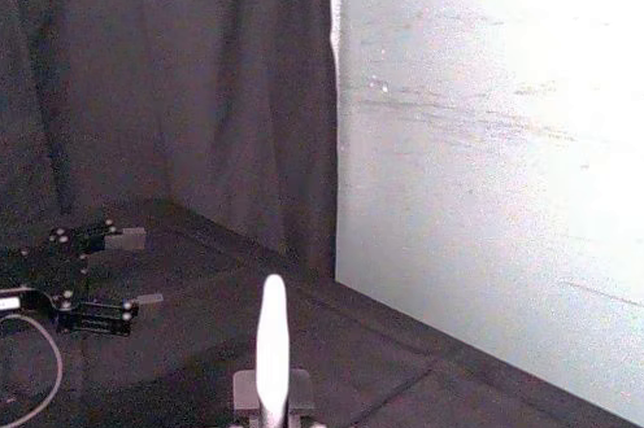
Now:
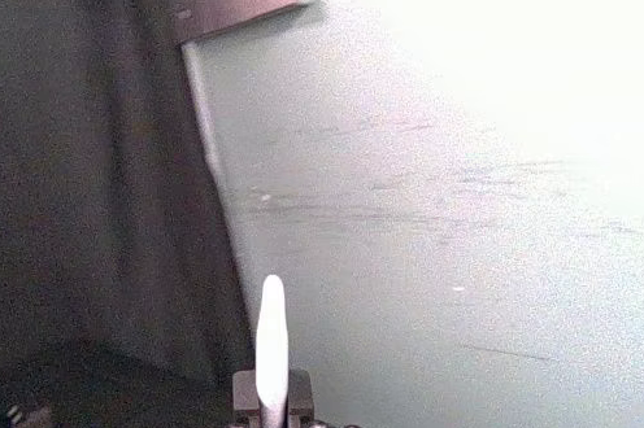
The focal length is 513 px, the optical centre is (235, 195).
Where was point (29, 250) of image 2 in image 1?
[131, 100]
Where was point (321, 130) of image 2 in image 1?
[468, 18]
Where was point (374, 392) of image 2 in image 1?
[454, 314]
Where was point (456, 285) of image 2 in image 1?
[586, 217]
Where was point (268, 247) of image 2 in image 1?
[372, 145]
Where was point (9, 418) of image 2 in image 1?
[106, 227]
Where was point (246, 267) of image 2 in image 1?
[347, 162]
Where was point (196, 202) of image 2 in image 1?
[306, 84]
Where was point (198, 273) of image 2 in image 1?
[292, 158]
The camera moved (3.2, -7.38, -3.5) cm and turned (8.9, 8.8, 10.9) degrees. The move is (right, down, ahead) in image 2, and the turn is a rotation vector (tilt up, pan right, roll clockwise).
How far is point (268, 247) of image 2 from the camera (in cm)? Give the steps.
Same point in image 1: (372, 145)
Lens distortion: small
Corrected for the turn = (372, 145) rotated by (-8.9, -8.8, -10.9) degrees = (286, 208)
Shift in y = 208 - 247 = -39 px
Pixels from centre = 208 - 195 = 13 px
Depth = (focal length * move down - pixels from centre * move ahead) / shift = (513 * (-7.38) - 13 * (-3.5)) / (-39) = (-3785.94 - (-45.5)) / (-39) = -3740.44 / (-39) = 95.9 cm
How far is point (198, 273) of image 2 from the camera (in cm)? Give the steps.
Same point in image 1: (292, 158)
Lens distortion: small
Corrected for the turn = (292, 158) rotated by (-8.9, -8.8, -10.9) degrees = (213, 235)
Shift in y = 235 - 273 = -38 px
Pixels from centre = 235 - 195 = 40 px
Depth = (focal length * move down - pixels from centre * move ahead) / shift = (513 * (-7.38) - 40 * (-3.5)) / (-38) = (-3785.94 - (-140)) / (-38) = -3645.94 / (-38) = 95.9 cm
